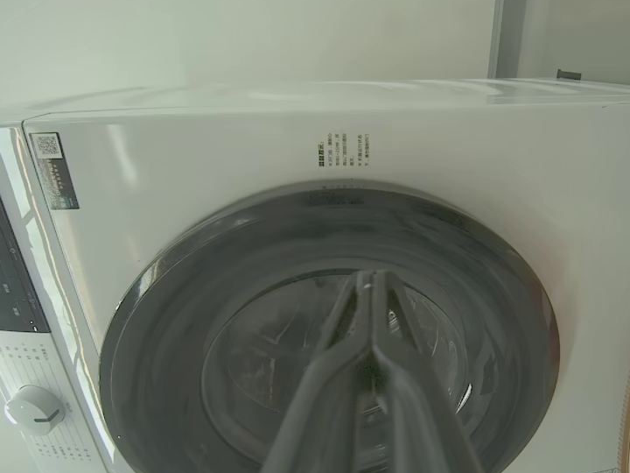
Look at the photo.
Of the two, the spot at pixel (535, 8) and the spot at pixel (522, 111), the one nearest the camera is the spot at pixel (522, 111).
Measured from the camera, the closer of the spot at pixel (155, 466) and the spot at pixel (190, 295) is the spot at pixel (190, 295).
The spot at pixel (122, 216) sits 43.9 centimetres from the camera.
A straight line from the spot at pixel (161, 109) to the spot at pixel (155, 466) would be 38.1 centimetres long.
